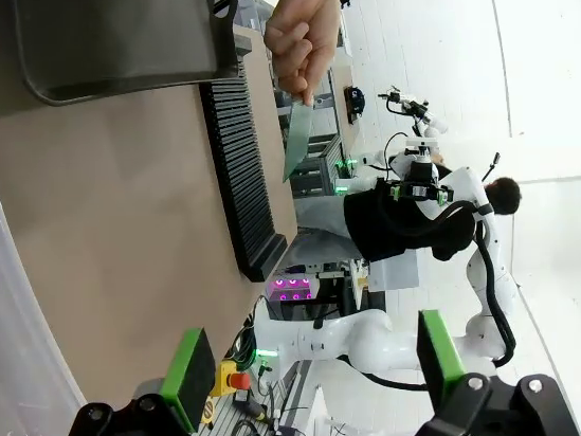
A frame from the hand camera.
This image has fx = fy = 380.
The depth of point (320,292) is 320 centimetres.
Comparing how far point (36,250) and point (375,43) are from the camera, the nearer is point (36,250).
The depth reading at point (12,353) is 22 centimetres.
